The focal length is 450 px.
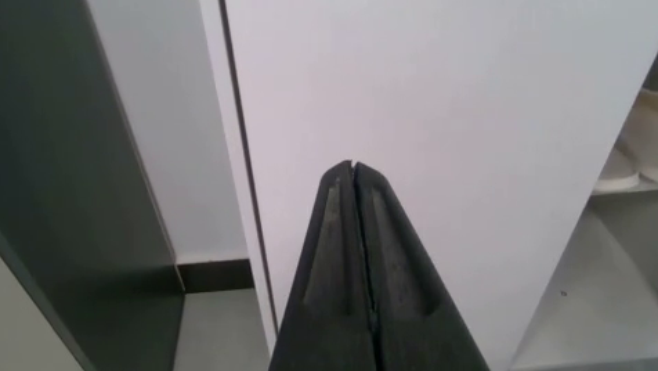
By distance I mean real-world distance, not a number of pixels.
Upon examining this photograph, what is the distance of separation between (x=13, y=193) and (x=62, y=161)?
0.08 m

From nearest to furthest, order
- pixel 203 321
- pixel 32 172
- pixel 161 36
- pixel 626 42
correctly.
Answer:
pixel 626 42 → pixel 32 172 → pixel 161 36 → pixel 203 321

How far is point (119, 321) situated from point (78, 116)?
237 mm

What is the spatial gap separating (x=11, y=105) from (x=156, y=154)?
0.27 meters

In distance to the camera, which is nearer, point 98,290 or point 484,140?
point 484,140

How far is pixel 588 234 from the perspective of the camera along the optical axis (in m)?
0.66

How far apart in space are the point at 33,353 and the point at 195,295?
1.227ft

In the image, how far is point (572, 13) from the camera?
10.00 inches

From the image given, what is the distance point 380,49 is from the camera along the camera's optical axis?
25.7cm

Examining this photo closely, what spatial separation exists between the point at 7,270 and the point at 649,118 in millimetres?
632

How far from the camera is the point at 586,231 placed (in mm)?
665

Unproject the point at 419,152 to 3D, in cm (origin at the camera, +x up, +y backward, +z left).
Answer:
(2.1, -30.4, -6.0)

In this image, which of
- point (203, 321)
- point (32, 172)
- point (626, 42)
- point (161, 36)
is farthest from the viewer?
point (203, 321)

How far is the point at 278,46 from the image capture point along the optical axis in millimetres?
252

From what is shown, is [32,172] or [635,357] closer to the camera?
[32,172]

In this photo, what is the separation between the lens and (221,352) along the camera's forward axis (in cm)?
69.9

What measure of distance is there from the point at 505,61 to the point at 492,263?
0.18 metres

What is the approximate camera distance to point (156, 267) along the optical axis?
65.6 cm

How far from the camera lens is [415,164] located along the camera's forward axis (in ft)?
1.01

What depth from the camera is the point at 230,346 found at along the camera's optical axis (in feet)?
2.32

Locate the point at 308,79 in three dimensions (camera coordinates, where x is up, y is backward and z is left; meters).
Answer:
(0.062, -0.265, 0.012)

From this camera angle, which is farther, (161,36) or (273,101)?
(161,36)

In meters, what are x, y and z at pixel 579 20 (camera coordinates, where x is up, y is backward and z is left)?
(0.093, -0.257, -0.141)
